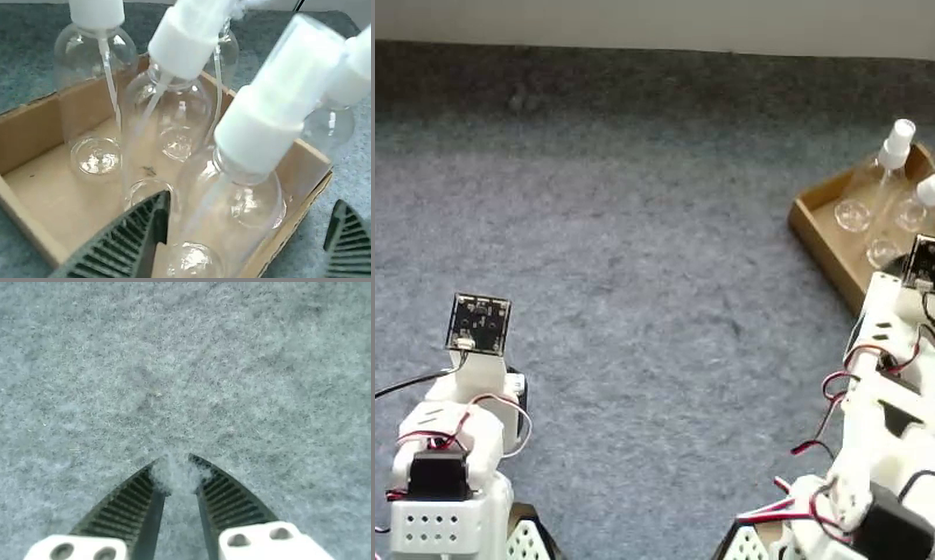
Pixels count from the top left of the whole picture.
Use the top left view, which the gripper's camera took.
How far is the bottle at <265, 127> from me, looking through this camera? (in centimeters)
Roughly 8.9 cm
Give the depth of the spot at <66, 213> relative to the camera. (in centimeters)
Roughly 19.5 cm
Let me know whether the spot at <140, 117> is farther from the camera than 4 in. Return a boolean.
True
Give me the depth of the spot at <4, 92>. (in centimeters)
Roughly 25.5 cm
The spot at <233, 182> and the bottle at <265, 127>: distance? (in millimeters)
Roughly 23 mm
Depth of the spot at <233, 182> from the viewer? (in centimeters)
Roughly 10.3 cm
